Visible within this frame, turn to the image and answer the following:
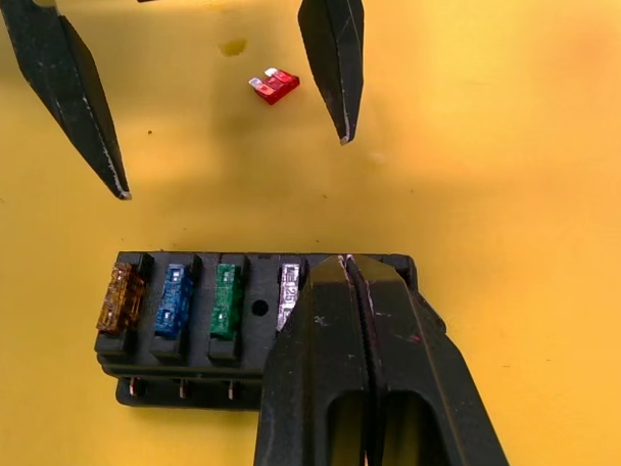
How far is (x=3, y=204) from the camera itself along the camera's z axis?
0.162 m

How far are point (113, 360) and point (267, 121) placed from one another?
0.376 ft

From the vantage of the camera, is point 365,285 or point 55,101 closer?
point 365,285

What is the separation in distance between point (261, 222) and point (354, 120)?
5.2 centimetres

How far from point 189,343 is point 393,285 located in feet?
0.206

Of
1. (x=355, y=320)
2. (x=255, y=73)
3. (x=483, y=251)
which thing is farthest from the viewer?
(x=255, y=73)

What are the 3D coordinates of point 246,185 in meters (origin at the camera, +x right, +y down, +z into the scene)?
(-0.026, -0.019, 0.163)

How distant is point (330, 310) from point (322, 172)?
10.3 centimetres

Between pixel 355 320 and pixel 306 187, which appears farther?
pixel 306 187

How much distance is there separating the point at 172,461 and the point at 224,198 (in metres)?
0.093

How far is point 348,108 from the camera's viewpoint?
0.427 feet

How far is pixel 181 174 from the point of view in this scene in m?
0.166

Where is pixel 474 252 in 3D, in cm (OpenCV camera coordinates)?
(6.0, 0.7, 14.6)

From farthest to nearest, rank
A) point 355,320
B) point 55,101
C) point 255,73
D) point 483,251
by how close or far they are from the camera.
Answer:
point 255,73, point 483,251, point 55,101, point 355,320

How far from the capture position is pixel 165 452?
0.397ft

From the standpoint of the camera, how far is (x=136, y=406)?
0.123 meters

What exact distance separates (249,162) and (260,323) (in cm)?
8.0

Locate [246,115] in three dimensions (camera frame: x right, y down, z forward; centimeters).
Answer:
(-2.9, -5.3, 18.0)

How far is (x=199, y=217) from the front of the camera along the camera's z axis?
156 mm

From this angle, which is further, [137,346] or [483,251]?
[483,251]

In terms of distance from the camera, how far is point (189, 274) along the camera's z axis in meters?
0.116

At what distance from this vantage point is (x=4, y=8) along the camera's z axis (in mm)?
106

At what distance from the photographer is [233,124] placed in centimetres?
17.8
